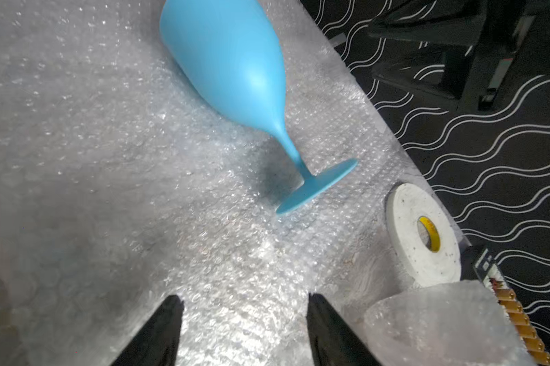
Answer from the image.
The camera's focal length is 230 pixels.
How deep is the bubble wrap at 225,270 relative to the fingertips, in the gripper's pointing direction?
61 mm

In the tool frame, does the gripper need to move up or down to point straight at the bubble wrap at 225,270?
Down

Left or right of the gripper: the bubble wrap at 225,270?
Left

